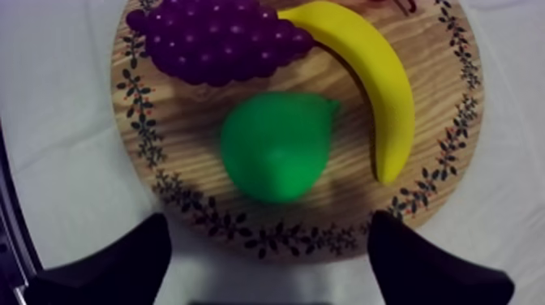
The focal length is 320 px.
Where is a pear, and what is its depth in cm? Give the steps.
Position in the image: (276, 126)
Edges: (263, 201), (285, 92)
Size in the image = √((285 − 263)² + (201 − 92)²) = 111 px
Actual size ≈ 6.1 cm
Distance = focal length × actual size ÷ size in the image = 320 × 6.1 ÷ 111 = 17.6 cm
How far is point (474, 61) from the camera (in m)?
0.225
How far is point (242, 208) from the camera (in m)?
0.203
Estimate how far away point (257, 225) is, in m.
0.203
